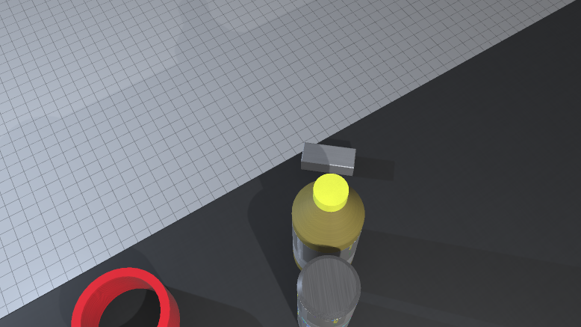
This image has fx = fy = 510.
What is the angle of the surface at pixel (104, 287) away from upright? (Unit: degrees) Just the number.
1
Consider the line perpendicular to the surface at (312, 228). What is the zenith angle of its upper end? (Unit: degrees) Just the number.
57
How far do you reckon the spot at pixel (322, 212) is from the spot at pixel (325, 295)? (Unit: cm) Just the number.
7
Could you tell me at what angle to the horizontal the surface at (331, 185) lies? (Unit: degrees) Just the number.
0
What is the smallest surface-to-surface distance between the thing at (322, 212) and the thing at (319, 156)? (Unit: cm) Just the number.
6
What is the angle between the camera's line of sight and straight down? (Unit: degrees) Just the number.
28
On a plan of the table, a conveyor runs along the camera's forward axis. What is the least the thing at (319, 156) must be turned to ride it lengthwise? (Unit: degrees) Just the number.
79
